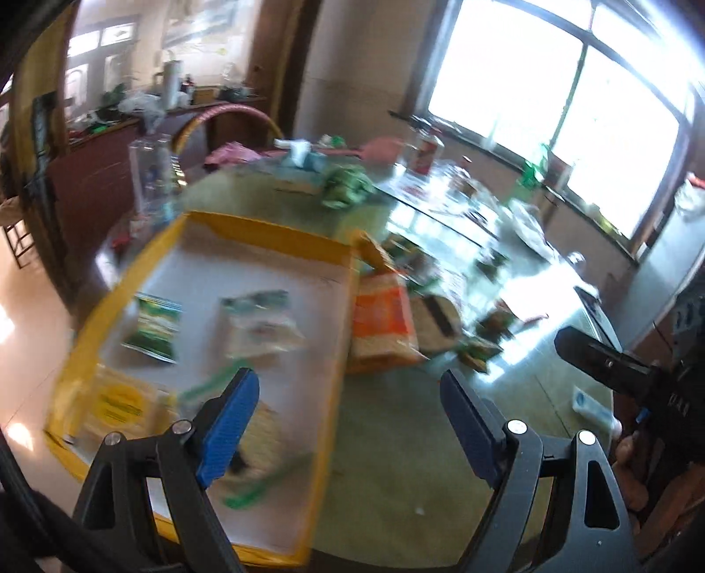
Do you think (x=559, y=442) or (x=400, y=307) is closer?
(x=559, y=442)

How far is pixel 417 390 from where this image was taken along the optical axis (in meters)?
0.288

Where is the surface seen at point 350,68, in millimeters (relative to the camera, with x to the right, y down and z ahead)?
(11, -1544, 1346)

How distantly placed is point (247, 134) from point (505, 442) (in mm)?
1721

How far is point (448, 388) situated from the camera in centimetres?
10.3

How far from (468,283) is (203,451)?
440 mm

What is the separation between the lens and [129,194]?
82.6cm

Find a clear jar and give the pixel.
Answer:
(150, 174)

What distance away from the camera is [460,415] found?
89 mm

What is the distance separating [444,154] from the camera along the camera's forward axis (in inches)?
56.41

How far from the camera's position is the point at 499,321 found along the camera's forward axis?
0.323 m

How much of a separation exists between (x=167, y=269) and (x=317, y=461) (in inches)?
10.30

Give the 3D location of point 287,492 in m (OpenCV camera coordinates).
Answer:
(-0.044, 0.137, 0.153)

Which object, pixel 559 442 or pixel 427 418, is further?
pixel 427 418

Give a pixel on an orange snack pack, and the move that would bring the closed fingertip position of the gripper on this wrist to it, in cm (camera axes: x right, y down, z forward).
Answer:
[384,322], offset (3.4, -1.1, 13.1)

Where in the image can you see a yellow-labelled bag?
[119,406]

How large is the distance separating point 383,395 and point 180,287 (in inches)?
9.81

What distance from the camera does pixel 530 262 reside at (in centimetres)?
56.6

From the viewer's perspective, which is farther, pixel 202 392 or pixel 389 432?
pixel 389 432

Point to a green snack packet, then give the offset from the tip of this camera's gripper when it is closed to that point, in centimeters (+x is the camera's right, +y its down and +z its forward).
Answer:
(154,329), offset (-17.6, -0.7, 6.9)

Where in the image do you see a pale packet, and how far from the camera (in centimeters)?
[260, 324], 23.2 centimeters

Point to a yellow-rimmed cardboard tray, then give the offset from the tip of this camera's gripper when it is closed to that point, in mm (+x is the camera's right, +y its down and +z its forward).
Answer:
(273, 232), offset (-89, -113, 178)

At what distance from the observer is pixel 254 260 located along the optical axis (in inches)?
12.23
